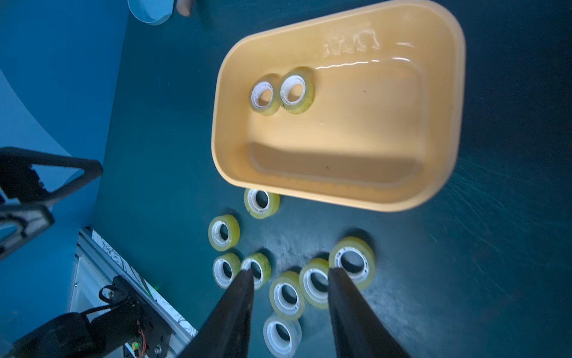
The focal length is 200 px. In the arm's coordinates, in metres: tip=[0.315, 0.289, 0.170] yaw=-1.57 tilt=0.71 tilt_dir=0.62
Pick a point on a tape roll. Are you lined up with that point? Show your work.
Tape roll: pixel (350, 244)
Where the gripper would land if lowered vertically: (346, 231)
Error right in the image ≈ 0.007 m
Error up in the image ≈ -0.009 m
Image right, in the arm's axes = (cos(yaw), sin(yaw)) = (cos(-1.57), sin(-1.57)) = (0.001, -1.000)
Image up, in the arm's axes = (-sin(yaw), cos(yaw)) = (1.000, 0.001)
Move = error right × image right + error up × image up = 0.007 × (0.001, -1.000) + (-0.009) × (1.000, 0.001) = (-0.009, -0.007) m
Target = tip + move = (0.315, 0.289) + (-0.009, -0.007) = (0.306, 0.282) m
Distance to move = √((-0.009)² + (-0.007)²) = 0.011 m
Lined up (within 0.02 m)? 0.011 < 0.02, so yes
